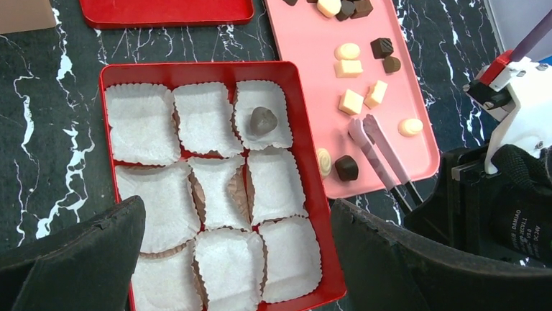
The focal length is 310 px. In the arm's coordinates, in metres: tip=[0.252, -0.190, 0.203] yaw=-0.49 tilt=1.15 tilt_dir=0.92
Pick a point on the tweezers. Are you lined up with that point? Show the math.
Tweezers: at (366, 134)
Where the gripper would land, going straight down: (179, 225)
Offset right in the picture ≈ 0.225 m
Offset up in the picture ≈ 0.118 m
Picture right, in the arm's axes = (cos(yaw), sin(yaw)) = (cos(-0.49), sin(-0.49)) = (0.882, -0.471)
Picture up, in the arm's axes = (-sin(yaw), cos(yaw)) = (0.471, 0.882)
Move = offset right × picture right + offset up × picture up = 0.225 × (0.882, -0.471) + 0.118 × (0.471, 0.882) = (0.254, -0.002) m
Target = tip + move = (0.252, -0.190) + (0.254, -0.002) = (0.506, -0.192) m
Length of the move = √(0.254² + (-0.002)²) = 0.254 m
Lined up (within 0.02 m)? 0.254 ≥ 0.02, so no
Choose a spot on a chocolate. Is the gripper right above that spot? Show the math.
Chocolate: at (345, 165)
Where the gripper would land, going straight down: (179, 225)
Offset right in the picture ≈ 0.191 m
Offset up in the picture ≈ 0.075 m
Picture right, in the arm's axes = (cos(yaw), sin(yaw)) = (cos(-0.49), sin(-0.49)) = (0.882, -0.471)
Picture up, in the arm's axes = (-sin(yaw), cos(yaw)) = (0.471, 0.882)
Move = offset right × picture right + offset up × picture up = 0.191 × (0.882, -0.471) + 0.075 × (0.471, 0.882) = (0.204, -0.024) m
Target = tip + move = (0.252, -0.190) + (0.204, -0.024) = (0.456, -0.214) m
Length of the move = √(0.204² + (-0.024)²) = 0.205 m
Lined up (within 0.02 m)? 0.205 ≥ 0.02, so no
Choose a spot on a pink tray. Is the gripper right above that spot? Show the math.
Pink tray: at (309, 34)
Where the gripper would land, going straight down: (179, 225)
Offset right in the picture ≈ 0.161 m
Offset up in the picture ≈ 0.259 m
Picture right, in the arm's axes = (cos(yaw), sin(yaw)) = (cos(-0.49), sin(-0.49)) = (0.882, -0.471)
Picture up, in the arm's axes = (-sin(yaw), cos(yaw)) = (0.471, 0.882)
Move = offset right × picture right + offset up × picture up = 0.161 × (0.882, -0.471) + 0.259 × (0.471, 0.882) = (0.264, 0.153) m
Target = tip + move = (0.252, -0.190) + (0.264, 0.153) = (0.516, -0.037) m
Length of the move = √(0.264² + 0.153²) = 0.305 m
Lined up (within 0.02 m)? 0.305 ≥ 0.02, so no
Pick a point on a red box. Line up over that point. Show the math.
Red box: at (169, 74)
Where the gripper would land, going straight down: (179, 225)
Offset right in the picture ≈ -0.023 m
Offset up in the picture ≈ 0.144 m
Picture right, in the arm's axes = (cos(yaw), sin(yaw)) = (cos(-0.49), sin(-0.49)) = (0.882, -0.471)
Picture up, in the arm's axes = (-sin(yaw), cos(yaw)) = (0.471, 0.882)
Move = offset right × picture right + offset up × picture up = -0.023 × (0.882, -0.471) + 0.144 × (0.471, 0.882) = (0.048, 0.138) m
Target = tip + move = (0.252, -0.190) + (0.048, 0.138) = (0.300, -0.052) m
Length of the move = √(0.048² + 0.138²) = 0.146 m
Already lined up (within 0.02 m)? 0.146 ≥ 0.02, so no
